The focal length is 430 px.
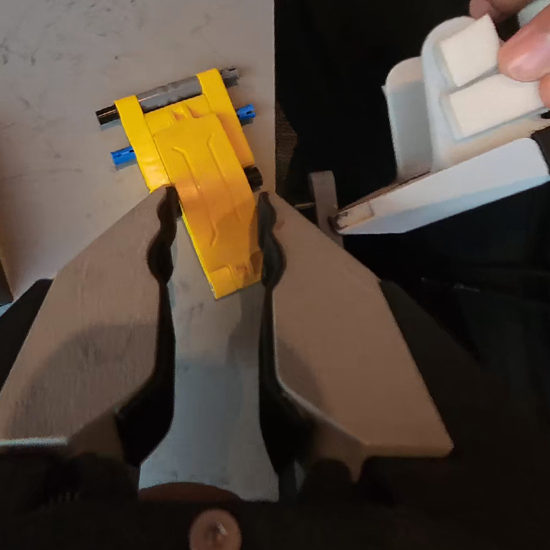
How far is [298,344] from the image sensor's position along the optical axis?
0.08 m

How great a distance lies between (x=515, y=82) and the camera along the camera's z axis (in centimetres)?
14.2

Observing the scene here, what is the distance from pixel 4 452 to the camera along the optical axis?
0.198 ft

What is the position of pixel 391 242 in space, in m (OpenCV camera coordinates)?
(0.065, -0.021, 0.267)

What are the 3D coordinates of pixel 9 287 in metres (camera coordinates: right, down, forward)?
(-0.092, 0.004, 0.139)

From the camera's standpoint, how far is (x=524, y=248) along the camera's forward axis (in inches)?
10.86

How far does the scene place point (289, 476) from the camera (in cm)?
16.7

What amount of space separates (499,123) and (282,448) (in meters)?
0.12

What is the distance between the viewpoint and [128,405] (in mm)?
68

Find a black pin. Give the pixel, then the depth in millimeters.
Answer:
[254,179], 153 millimeters

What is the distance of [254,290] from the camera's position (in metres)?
0.16

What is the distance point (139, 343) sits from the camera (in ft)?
0.26
